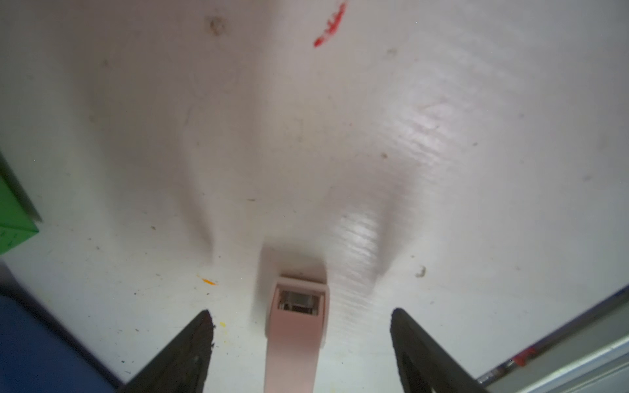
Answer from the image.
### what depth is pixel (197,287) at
~13.4 cm

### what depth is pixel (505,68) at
~6.5 cm

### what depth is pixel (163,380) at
~6.3 cm

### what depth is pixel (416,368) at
~7.7 cm

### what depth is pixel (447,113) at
~7.2 cm

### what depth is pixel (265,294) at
~13.0 cm

